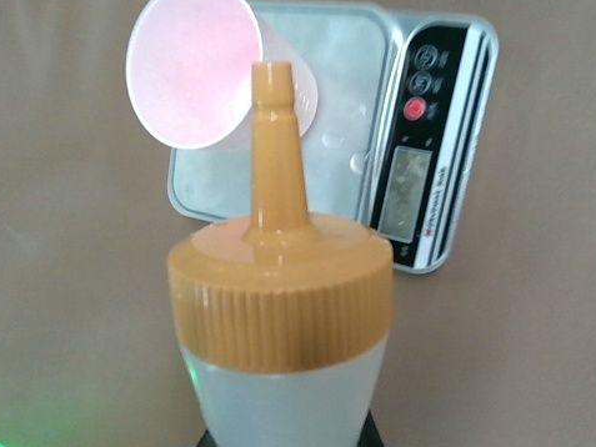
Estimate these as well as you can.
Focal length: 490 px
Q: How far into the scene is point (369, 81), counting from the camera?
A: 28.0 cm
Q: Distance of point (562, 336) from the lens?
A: 26.8 cm
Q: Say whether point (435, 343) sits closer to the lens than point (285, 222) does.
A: no
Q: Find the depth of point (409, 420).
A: 31.3 cm
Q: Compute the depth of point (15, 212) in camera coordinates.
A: 48.2 cm
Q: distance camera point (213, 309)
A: 8.8 cm
